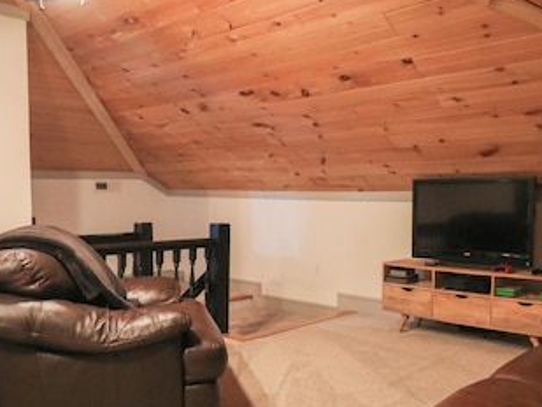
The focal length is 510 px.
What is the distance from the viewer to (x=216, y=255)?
168 inches

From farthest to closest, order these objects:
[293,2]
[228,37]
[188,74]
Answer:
1. [188,74]
2. [228,37]
3. [293,2]

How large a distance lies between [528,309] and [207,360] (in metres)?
2.47

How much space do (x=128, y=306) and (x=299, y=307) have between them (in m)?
3.47

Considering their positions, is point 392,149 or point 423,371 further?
point 392,149

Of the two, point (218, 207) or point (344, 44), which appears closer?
point (344, 44)

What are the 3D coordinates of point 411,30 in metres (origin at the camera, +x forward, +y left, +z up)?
(3.04, -0.87, 1.05)

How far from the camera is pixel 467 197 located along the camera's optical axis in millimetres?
4083

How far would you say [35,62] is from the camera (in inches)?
203

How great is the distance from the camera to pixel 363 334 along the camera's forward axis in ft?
14.4

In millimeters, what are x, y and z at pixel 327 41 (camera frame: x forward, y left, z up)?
(3433, -397, 1083)

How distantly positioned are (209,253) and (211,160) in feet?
6.07

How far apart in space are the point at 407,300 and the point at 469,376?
3.78 ft

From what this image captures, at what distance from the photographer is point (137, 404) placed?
2.47m

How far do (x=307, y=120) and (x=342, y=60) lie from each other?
90cm

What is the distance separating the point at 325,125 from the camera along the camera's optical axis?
4.33 metres

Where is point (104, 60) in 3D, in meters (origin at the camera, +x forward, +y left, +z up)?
(4.99, 1.48, 1.30)

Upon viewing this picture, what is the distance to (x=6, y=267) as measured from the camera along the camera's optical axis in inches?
94.7

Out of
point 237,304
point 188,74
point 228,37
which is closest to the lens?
point 228,37

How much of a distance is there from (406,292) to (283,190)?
7.12 feet

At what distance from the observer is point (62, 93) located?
5.50m

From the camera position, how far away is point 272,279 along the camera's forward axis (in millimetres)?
6190
